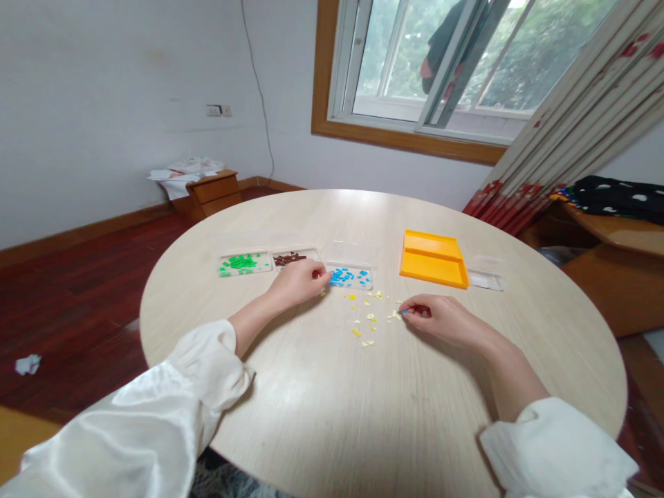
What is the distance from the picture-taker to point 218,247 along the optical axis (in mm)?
445

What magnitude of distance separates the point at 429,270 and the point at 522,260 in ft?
0.870

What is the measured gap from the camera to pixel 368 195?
0.798m

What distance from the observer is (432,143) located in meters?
1.555

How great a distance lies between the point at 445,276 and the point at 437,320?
0.183 m

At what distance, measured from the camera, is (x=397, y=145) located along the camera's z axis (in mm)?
1625

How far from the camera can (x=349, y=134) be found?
171.2cm

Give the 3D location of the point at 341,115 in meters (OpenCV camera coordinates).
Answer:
(0.067, -1.304, 1.653)

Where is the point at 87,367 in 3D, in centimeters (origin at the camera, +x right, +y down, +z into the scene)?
(-99.6, 64.4, 87.5)

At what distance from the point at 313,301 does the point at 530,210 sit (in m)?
1.842

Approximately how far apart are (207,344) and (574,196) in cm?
170.2

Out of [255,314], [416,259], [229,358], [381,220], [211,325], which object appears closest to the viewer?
[229,358]

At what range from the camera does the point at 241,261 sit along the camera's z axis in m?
0.421

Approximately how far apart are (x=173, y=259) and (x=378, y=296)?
15.20 inches

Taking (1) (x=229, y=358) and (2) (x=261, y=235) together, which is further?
(2) (x=261, y=235)

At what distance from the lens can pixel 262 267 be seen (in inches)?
16.44

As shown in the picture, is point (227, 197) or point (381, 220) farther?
point (227, 197)

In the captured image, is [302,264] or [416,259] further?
[416,259]

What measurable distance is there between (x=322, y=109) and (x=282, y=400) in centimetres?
217.5

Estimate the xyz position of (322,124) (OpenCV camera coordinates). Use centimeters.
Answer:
(-7.5, -128.0, 173.1)

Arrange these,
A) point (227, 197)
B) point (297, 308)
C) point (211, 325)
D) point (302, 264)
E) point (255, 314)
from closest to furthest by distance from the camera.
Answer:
1. point (211, 325)
2. point (255, 314)
3. point (302, 264)
4. point (297, 308)
5. point (227, 197)

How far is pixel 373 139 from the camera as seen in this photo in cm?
165.7

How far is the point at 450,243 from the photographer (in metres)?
0.542
